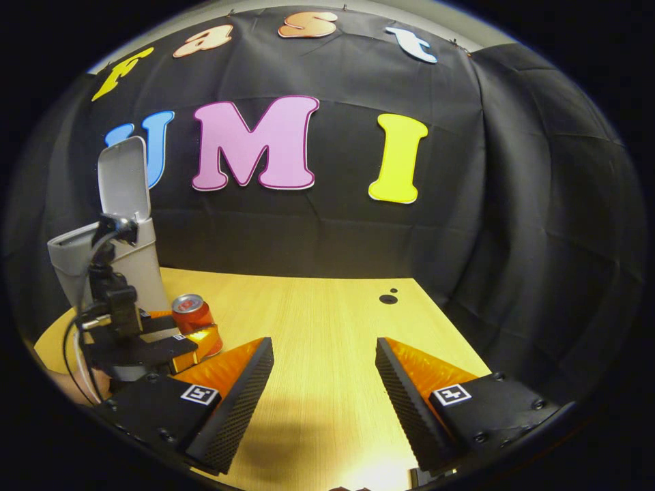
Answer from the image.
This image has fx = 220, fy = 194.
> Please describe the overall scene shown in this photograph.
The photograph is a wide-angle view of a light wooden table in front of a black cloth backdrop decorated with large, colourful letters. A bin with its lid raised and a beverage can stand on the left, beside another gripper-like device. Two gripper fingers with orange parts and square markers extend into the foreground.
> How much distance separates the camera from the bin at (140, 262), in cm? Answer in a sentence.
It's about 26.3 cm away.
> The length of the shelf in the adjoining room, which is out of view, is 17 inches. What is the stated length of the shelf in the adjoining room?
17 inches
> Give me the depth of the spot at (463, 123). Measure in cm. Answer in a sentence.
It's roughly 50.9 cm from the lens.
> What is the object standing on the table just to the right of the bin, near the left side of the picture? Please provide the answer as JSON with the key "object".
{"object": "can"}
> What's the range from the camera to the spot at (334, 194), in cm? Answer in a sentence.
That's 56.4 cm.
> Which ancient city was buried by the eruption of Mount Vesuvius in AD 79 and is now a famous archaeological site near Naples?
The ancient city was Pompeii.
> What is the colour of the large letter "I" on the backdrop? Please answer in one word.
Yellow
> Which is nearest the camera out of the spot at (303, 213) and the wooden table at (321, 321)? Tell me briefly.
Closer: the wooden table at (321, 321)
